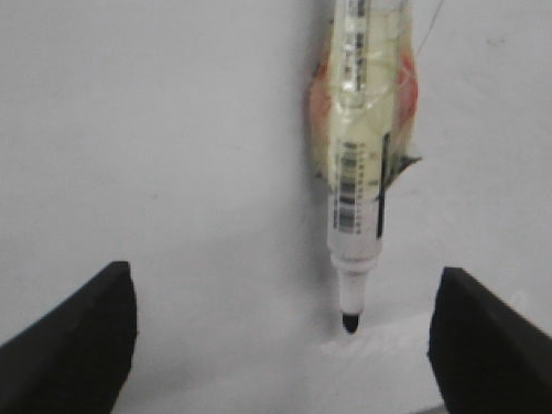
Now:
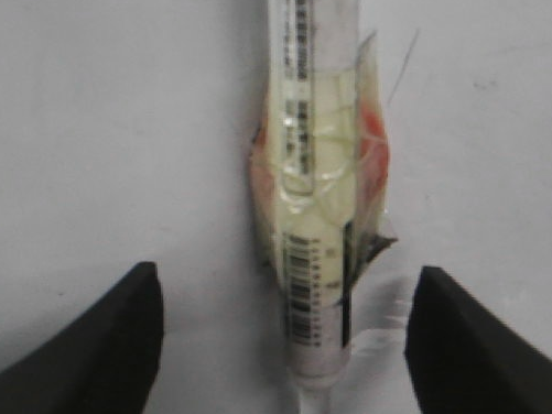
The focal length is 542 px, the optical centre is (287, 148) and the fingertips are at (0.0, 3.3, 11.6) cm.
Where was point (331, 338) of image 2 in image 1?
[369, 228]
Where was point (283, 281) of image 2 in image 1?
[334, 182]
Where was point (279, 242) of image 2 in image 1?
[332, 150]
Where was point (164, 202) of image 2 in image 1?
[238, 125]
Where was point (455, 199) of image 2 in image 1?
[469, 136]
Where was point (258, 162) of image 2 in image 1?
[317, 90]
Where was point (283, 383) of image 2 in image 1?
[325, 282]
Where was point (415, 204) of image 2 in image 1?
[436, 138]
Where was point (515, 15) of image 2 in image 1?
out of view
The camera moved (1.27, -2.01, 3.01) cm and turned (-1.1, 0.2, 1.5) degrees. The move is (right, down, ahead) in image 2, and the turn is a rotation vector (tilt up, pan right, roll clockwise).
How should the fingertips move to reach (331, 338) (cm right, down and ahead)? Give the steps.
Match in image 1: (369, 228)
Lens distortion: small
With the camera's turn undone = (369, 228) rotated by (1.1, -0.2, -1.5) degrees = (369, 215)
Shift in y = 215 - 338 = -123 px
Pixels from centre = 215 - 148 = 67 px
Depth = (focal length · move down - pixels from centre · move ahead) / shift = (542 · (-2.01) - 67 · 3.01) / (-123) = (-1089.42 - 201.67) / (-123) = -1291.09 / (-123) = 10.5 cm
Right of the camera = (x - centre x) · depth / focal length = (331 - 287) · 10.5 / 542 = 0.9 cm
Down from the camera = (y - centre y) · depth / focal length = (338 - 148) · 10.5 / 542 = 3.7 cm
Offset = (right, down, depth) - fingertips = (0.9, 3.7, 10.5) - (0.0, 3.3, 11.6) = (0.9, 0.4, -1.1) cm
Is that point where the fingertips would close? yes
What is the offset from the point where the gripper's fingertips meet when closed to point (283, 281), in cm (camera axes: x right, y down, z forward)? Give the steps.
Match in image 1: (334, 182)
Lens distortion: small
With the camera's turn undone = (334, 182) rotated by (1.1, -0.2, -1.5) degrees = (333, 170)
Shift in y = 170 - 281 = -111 px
Pixels from centre = 170 - 148 = 22 px
Depth = (focal length · move down - pixels from centre · move ahead) / shift = (542 · (-2.01) - 22 · 3.01) / (-111) = (-1089.42 - 66.22) / (-111) = -1155.64 / (-111) = 10.4 cm
Right of the camera = (x - centre x) · depth / focal length = (283 - 287) · 10.4 / 542 = -0.1 cm
Down from the camera = (y - centre y) · depth / focal length = (281 - 148) · 10.4 / 542 = 2.6 cm
Offset = (right, down, depth) - fingertips = (-0.1, 2.6, 10.4) - (0.0, 3.3, 11.6) = (-0.1, -0.7, -1.2) cm
Is that point where the fingertips would close? maybe
